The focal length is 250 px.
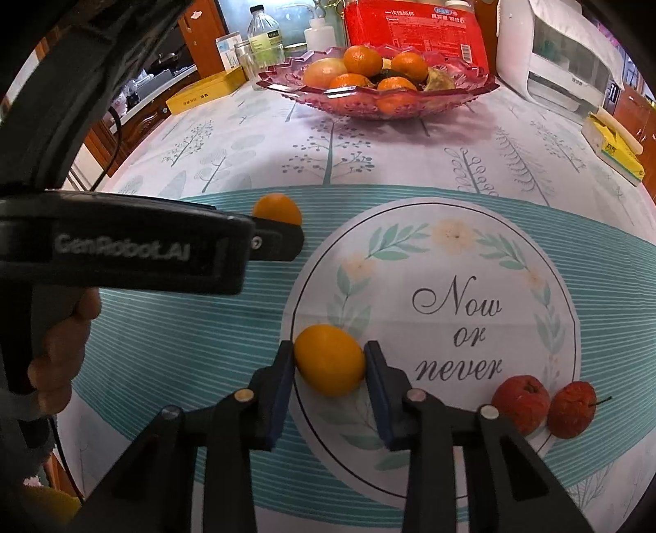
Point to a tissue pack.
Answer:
(611, 143)

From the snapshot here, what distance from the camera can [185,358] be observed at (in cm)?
14.2

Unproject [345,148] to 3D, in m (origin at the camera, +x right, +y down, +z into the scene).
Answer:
(0.016, -0.129, 0.218)

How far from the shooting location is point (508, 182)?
175 millimetres

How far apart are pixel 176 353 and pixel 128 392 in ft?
0.21

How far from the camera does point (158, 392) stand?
0.433ft

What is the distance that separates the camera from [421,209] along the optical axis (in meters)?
0.17

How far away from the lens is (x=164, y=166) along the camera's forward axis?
0.28m

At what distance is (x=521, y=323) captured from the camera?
0.397 feet

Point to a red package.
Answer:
[414, 29]

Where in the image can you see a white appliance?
[570, 69]

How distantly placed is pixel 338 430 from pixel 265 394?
55 mm

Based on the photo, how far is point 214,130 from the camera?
29.9 cm

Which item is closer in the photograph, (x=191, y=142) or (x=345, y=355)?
(x=345, y=355)

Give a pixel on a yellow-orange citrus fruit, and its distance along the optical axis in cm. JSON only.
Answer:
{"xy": [330, 361], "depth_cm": 10.5}

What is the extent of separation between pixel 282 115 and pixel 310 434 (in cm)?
35.1

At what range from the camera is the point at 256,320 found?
148mm

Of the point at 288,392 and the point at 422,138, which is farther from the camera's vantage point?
the point at 422,138

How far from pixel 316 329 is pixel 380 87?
218 millimetres

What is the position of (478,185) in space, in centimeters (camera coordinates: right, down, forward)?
(12.9, -8.3, 17.6)
